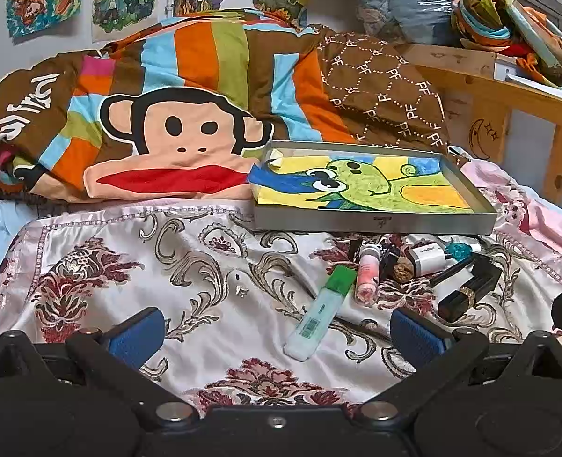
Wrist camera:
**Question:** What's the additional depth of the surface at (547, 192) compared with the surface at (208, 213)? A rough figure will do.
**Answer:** The surface at (547, 192) is farther by 8 cm.

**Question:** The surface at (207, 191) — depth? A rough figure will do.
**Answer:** 55 cm.

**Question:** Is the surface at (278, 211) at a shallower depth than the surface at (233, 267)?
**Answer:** No

